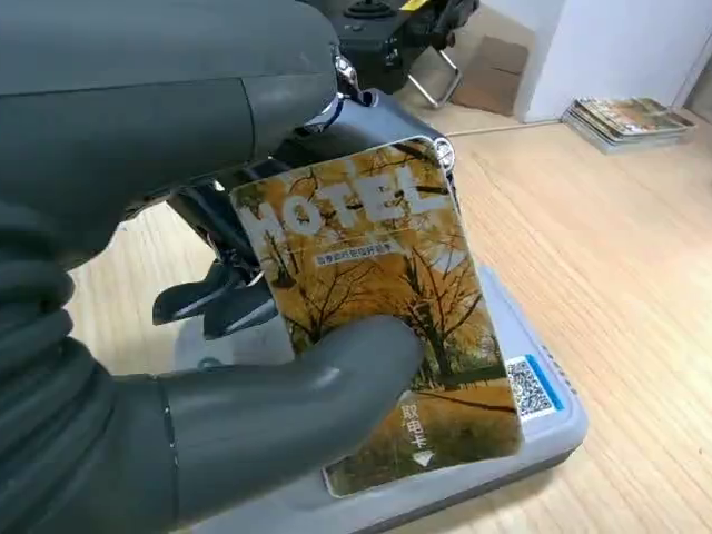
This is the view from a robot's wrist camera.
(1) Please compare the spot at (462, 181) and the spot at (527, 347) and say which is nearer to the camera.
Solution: the spot at (527, 347)
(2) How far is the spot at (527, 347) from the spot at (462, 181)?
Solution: about 5.8 in
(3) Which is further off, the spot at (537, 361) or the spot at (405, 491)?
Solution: the spot at (537, 361)
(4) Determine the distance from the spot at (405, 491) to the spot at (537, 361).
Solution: about 2.7 in
